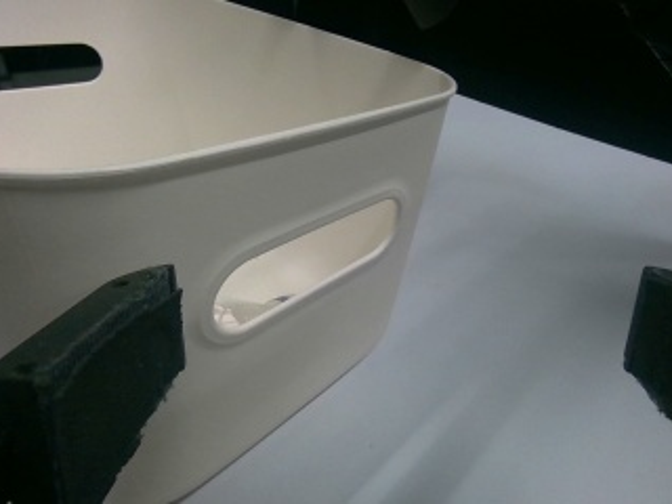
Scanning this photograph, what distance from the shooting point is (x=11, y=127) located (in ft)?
0.961

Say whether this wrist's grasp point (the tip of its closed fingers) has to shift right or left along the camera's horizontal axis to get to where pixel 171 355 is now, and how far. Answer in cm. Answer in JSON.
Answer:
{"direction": "left", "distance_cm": 4.8}

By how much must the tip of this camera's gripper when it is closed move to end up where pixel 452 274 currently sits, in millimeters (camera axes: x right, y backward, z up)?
(68, -215, -8)

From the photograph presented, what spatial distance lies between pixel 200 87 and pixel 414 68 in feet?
0.585

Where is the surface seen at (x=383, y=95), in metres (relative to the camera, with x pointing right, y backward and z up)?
(0.023, -0.218, 0.075)

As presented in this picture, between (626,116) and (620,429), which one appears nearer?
(620,429)

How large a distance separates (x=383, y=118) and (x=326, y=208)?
0.034 metres

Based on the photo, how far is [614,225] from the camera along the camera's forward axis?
1.348ft

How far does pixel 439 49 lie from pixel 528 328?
661 mm

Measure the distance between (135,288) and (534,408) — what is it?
22.4 centimetres

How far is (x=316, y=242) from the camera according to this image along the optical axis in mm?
293

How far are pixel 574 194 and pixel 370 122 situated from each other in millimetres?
395

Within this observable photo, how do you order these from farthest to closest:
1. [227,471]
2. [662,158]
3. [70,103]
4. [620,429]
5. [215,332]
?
[662,158], [70,103], [620,429], [227,471], [215,332]

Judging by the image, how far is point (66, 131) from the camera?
31.4 centimetres

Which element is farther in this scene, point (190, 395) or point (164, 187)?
point (190, 395)

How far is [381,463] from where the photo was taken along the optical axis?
0.205m

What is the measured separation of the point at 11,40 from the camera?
0.912ft

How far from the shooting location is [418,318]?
0.286m

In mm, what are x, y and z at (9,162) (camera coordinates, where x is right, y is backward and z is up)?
(-205, -298, 56)

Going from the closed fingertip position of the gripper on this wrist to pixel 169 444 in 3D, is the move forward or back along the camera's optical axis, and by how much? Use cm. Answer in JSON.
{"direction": "forward", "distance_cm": 4.6}

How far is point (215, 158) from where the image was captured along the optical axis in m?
0.109

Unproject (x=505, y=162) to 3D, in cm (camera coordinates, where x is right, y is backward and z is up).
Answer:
(19.2, -50.6, 10.1)

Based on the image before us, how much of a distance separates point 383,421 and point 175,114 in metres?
0.262

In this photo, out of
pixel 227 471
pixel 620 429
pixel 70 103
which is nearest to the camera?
pixel 227 471

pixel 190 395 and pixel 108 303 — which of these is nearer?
pixel 108 303

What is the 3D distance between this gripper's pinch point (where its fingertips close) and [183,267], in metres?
0.057

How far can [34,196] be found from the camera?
9.3cm
